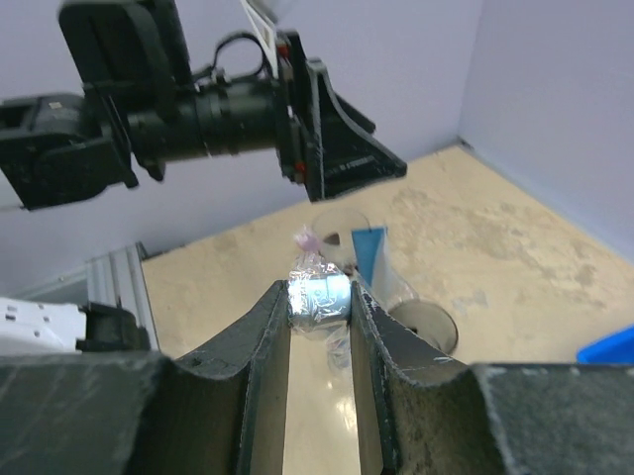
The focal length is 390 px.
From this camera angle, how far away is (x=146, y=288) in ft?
2.125

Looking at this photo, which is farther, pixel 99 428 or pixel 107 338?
pixel 107 338

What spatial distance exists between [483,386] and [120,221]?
750 mm

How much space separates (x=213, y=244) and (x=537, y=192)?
62.2 centimetres

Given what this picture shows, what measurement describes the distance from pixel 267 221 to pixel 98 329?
38.1 cm

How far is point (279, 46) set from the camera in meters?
0.291

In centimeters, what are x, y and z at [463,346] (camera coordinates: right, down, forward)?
(18.9, 14.2, 53.2)

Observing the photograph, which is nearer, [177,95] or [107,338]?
[177,95]

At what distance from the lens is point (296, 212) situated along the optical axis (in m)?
0.757

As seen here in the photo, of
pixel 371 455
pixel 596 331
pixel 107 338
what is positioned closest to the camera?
pixel 371 455

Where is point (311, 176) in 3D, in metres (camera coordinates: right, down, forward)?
(-0.010, -0.049, 0.285)

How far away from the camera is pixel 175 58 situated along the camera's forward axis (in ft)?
0.846

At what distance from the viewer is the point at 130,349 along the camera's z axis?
0.432m

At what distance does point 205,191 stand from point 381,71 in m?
0.397

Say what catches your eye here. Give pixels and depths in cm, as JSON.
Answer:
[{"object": "wrapped toothbrush", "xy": [317, 295], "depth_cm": 12.8}]

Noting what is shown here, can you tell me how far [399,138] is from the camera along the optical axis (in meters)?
0.847

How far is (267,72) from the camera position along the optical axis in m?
0.282

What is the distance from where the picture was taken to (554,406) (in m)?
0.031
